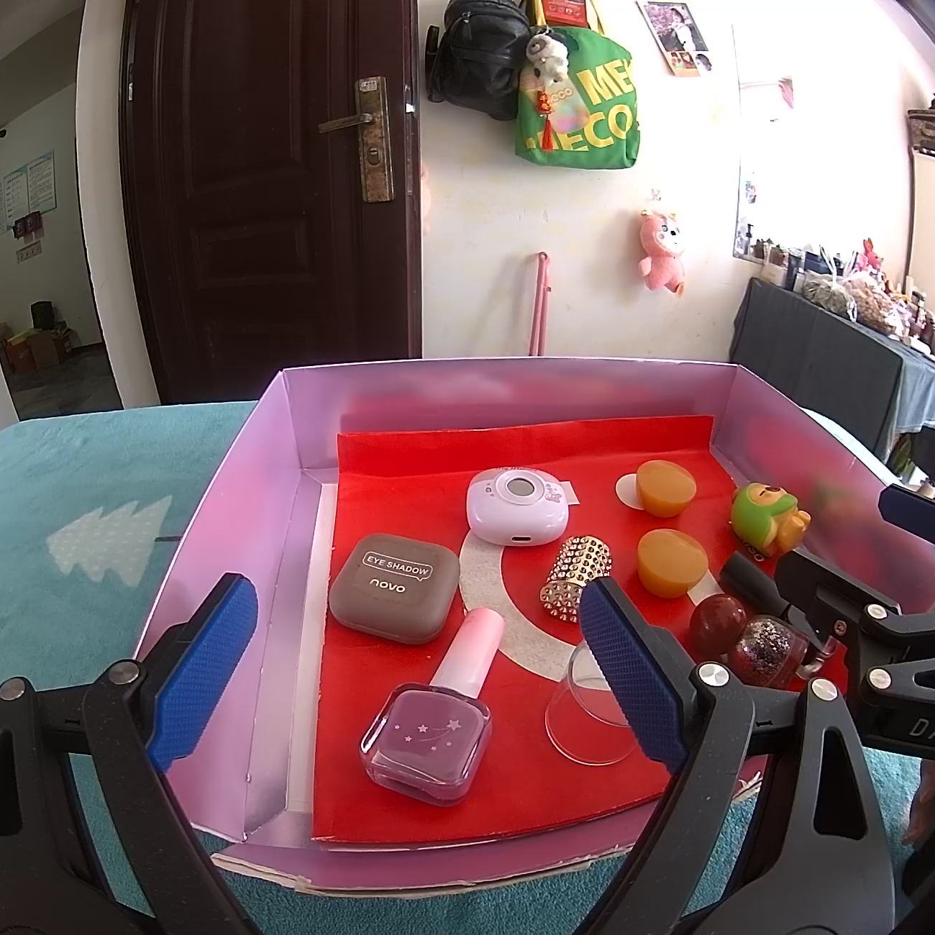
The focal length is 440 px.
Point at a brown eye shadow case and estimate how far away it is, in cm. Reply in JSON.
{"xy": [395, 588], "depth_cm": 17.1}
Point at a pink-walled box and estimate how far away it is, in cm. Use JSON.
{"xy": [236, 518], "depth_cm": 16.3}
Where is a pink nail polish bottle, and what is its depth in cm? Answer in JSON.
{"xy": [427, 734], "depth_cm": 11.4}
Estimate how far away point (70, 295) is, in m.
2.803
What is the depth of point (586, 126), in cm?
74.9
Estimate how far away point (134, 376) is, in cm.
120.8
